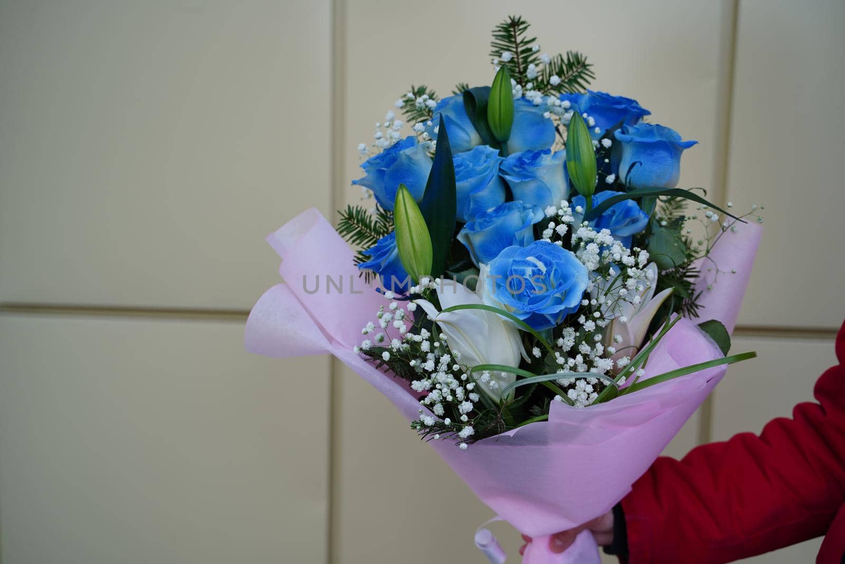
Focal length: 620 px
For a two-finger grasp, how wide is the green leaf located at (440, 201)?
Answer:
Approx. 2.2 centimeters.
For a two-finger grasp, how wide is the blue rose bud located at (536, 283)?
Answer:
Approx. 5.9 centimeters.
Check the length of the green leaf located at (440, 201).
Answer:
Approx. 9.4 centimeters.
